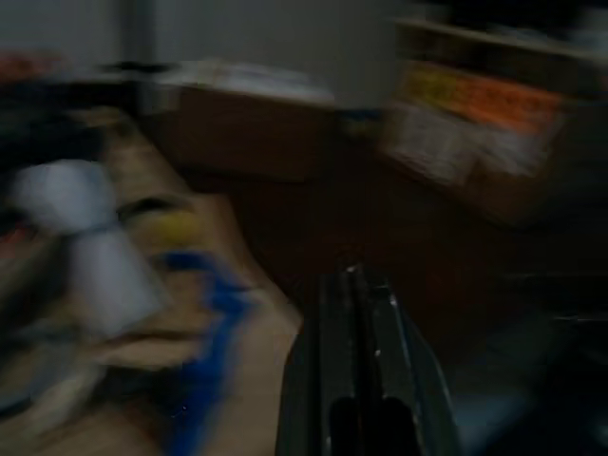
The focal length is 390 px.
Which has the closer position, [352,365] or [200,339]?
[352,365]

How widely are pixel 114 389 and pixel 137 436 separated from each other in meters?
0.027

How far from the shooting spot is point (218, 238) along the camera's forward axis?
36.1 cm

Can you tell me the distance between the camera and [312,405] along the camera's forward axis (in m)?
0.063

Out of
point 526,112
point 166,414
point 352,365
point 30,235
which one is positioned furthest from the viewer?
point 526,112

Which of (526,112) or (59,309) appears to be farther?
(526,112)

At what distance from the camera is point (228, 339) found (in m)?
0.261

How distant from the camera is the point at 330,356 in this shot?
7.0 cm

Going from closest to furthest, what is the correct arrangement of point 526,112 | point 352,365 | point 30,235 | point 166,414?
point 352,365, point 166,414, point 30,235, point 526,112

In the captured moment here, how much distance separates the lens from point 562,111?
0.488 meters

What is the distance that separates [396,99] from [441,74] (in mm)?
88

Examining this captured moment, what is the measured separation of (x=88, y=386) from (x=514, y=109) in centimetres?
56.9

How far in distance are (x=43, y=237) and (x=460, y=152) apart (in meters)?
0.548

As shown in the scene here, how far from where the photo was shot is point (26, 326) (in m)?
0.238

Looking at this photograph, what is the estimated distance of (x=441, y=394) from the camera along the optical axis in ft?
0.217

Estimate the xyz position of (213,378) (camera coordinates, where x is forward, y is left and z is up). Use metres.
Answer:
(0.233, 0.057, -0.091)

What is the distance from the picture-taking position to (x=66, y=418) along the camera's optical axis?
203 millimetres

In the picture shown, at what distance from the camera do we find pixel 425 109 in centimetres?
63.2

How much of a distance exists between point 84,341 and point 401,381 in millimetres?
238

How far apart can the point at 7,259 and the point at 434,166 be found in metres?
0.570

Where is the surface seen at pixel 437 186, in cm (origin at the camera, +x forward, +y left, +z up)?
(63.7, -21.3, 6.7)

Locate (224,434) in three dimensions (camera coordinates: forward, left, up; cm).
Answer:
(20.8, 4.5, -11.2)
